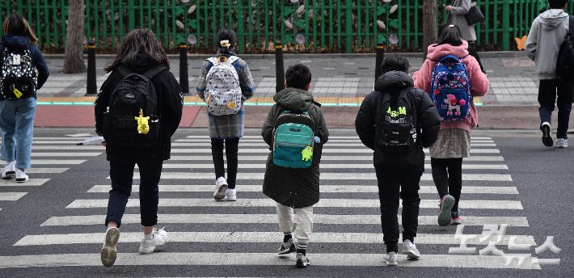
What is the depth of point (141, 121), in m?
9.948
